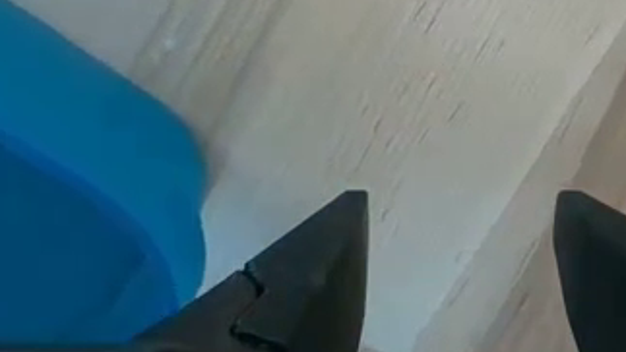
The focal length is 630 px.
what's the real distance the spot at pixel (563, 66) to the spot at pixel (281, 95)
Report lengths in inches. Digits only.
2.5
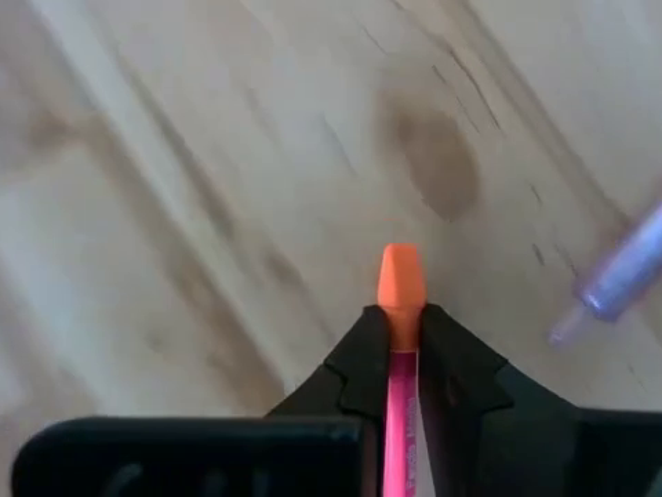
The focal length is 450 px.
what's the real distance the spot at pixel (548, 94) to the spot at pixel (157, 402)
Report lengths in inches. Digits only.
5.1
